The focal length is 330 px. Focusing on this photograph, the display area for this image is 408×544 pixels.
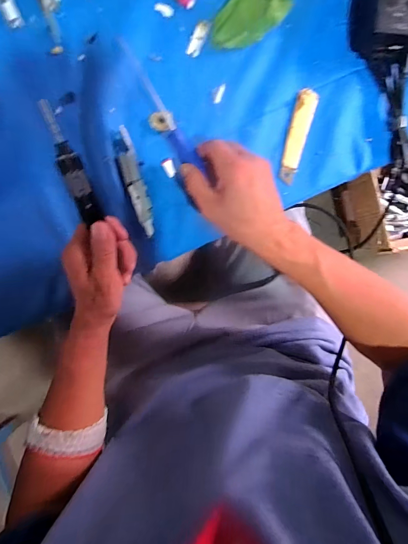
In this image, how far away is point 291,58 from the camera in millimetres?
393

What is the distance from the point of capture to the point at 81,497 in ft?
1.074

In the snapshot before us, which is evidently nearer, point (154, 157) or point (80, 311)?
point (80, 311)

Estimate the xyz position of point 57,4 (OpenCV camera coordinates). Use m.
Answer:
(-0.164, -0.300, 0.373)

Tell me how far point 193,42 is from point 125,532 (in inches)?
19.66

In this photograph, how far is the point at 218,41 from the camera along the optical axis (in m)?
0.388

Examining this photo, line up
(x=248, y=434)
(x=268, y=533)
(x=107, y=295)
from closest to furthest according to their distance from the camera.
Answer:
(x=268, y=533), (x=248, y=434), (x=107, y=295)

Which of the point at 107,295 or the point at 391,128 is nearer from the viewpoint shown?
the point at 107,295

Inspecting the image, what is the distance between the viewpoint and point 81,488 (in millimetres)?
340

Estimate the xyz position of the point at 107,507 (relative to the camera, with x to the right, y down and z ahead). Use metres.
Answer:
(-0.089, 0.218, 0.306)

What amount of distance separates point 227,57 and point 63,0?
19.4 centimetres

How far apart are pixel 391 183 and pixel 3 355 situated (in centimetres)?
139.2

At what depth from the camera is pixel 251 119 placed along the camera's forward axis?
0.395m

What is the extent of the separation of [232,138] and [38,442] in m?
0.402

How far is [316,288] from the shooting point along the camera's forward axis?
34.7 cm

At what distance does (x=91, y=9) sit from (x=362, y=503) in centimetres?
53.4

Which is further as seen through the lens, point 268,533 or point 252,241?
point 252,241

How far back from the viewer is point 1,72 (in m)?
0.375

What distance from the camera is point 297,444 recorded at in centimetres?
28.6

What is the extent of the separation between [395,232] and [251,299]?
0.707 metres

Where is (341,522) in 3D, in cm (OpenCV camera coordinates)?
(8.7, 15.8, 20.9)

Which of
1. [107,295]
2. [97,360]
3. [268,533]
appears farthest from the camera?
[97,360]

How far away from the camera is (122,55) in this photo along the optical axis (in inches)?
15.04
